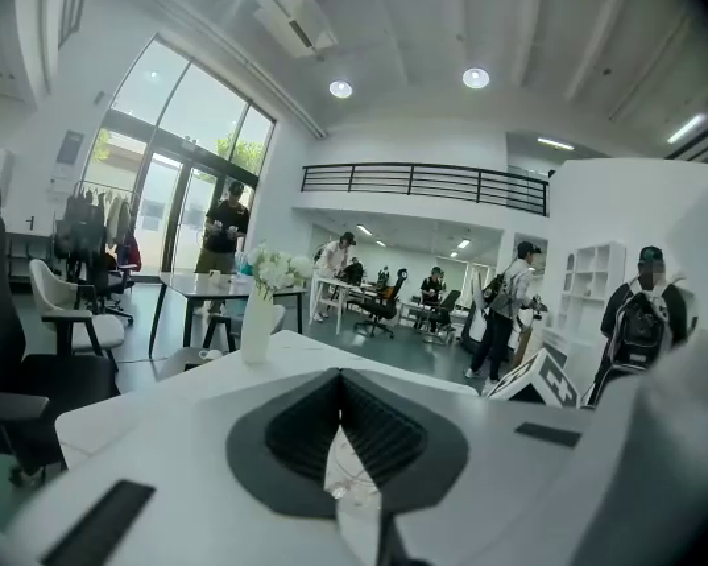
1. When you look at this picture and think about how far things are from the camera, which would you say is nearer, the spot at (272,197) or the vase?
The vase
